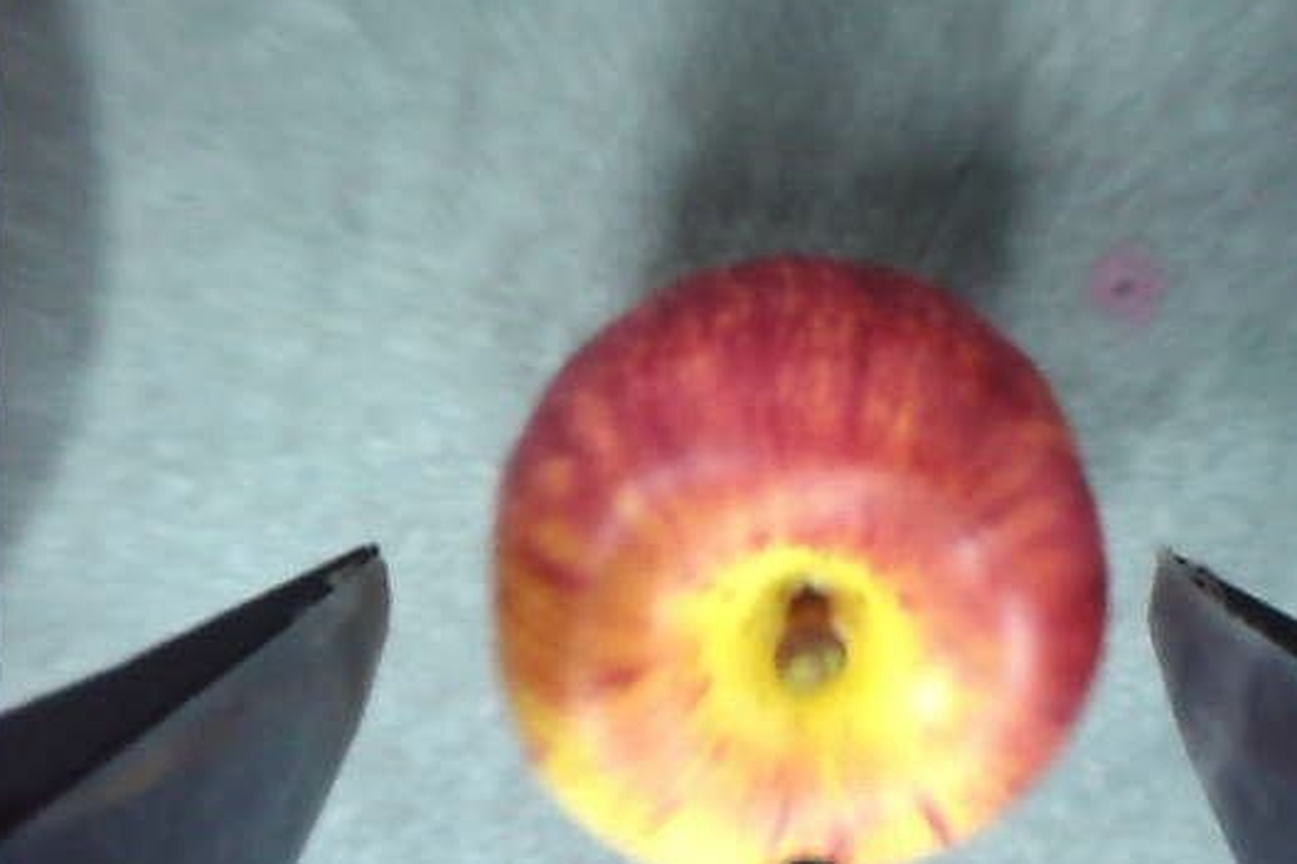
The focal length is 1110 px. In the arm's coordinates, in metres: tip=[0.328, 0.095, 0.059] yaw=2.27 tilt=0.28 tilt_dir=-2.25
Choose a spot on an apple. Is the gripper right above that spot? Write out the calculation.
Apple: pixel (801, 564)
Where the gripper would land: (793, 577)
Gap right in the picture ≈ 0.002 m
Gap up in the picture ≈ 0.007 m
Picture right, in the arm's axes = (cos(yaw), sin(yaw)) = (cos(2.27), sin(2.27)) = (-0.644, 0.765)
Picture up, in the arm's axes = (-sin(yaw), cos(yaw)) = (-0.765, -0.644)
Move = gap right × picture right + gap up × picture up = 0.002 × (-0.644, 0.765) + 0.007 × (-0.765, -0.644) = (-0.007, -0.003) m
Goal = tip + move = (0.328, 0.095) + (-0.007, -0.003) = (0.321, 0.092) m
Length of the move = √((-0.007)² + (-0.003)²) = 0.008 m
Lined up (within 0.02 m)? 0.008 < 0.02, so yes
